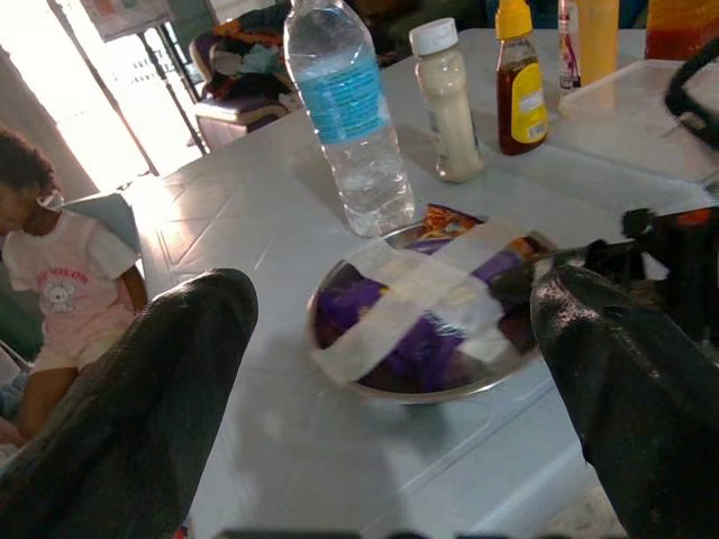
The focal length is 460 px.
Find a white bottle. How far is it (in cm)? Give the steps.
Position in the image: (447, 100)
Opposite edges: (429, 22), (465, 181)
Size in pixels = sqrt((465 - 429)^2 + (181 - 22)^2) = 163 px
Physical size: about 14.1 cm
Depth = focal length * physical size / size in pixels = 460 * 14.1 / 163 = 39.8 cm
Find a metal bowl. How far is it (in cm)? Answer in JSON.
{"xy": [371, 376], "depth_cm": 24.0}
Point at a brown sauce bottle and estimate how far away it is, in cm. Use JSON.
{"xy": [518, 79], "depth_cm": 42.1}
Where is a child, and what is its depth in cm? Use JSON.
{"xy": [55, 293], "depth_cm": 102.7}
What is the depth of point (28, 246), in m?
1.019
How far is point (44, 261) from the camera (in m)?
1.017
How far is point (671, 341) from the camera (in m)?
0.065
